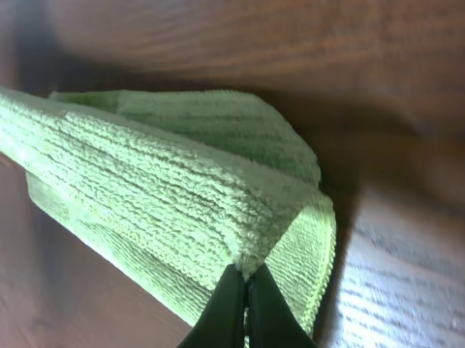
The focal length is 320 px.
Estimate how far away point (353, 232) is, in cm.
12.4
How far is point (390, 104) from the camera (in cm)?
11.1
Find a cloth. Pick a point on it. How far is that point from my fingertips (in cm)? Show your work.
Where the fingertips would meet: pixel (241, 287), depth ≈ 9.5 cm
Cloth: pixel (174, 174), depth ≈ 12.8 cm
Forward = object depth - fingertip depth = 12.8 - 9.5 = 3.3 cm
Right of the fingertips ≈ -2.7 cm
Down from the fingertips ≈ -3.4 cm
Total distance = √(forward² + right² + down²) = √(3.3² + (-2.7)² + (-3.4)²) = 5.5 cm
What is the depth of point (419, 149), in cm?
10.6
